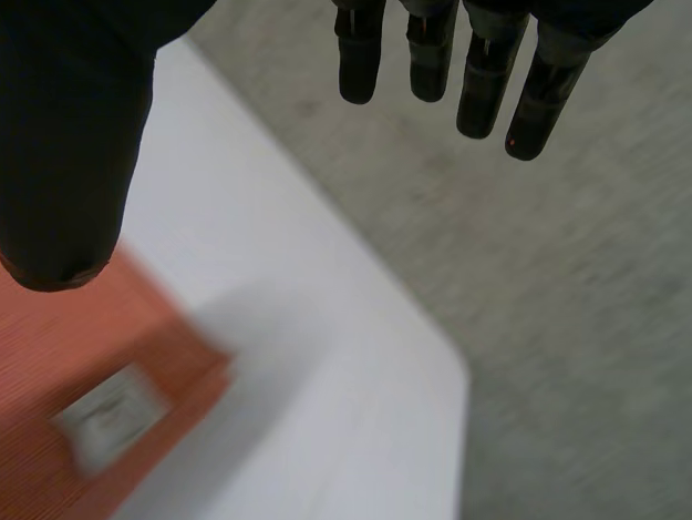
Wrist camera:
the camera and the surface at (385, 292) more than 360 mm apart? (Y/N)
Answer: Y
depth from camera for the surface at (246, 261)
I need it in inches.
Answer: 16 in
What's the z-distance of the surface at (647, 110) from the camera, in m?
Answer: 0.50 m
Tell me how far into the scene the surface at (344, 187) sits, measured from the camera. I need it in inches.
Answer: 25 in
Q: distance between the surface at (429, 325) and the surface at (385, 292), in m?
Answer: 0.09 m
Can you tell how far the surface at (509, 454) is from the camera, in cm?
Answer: 67 cm
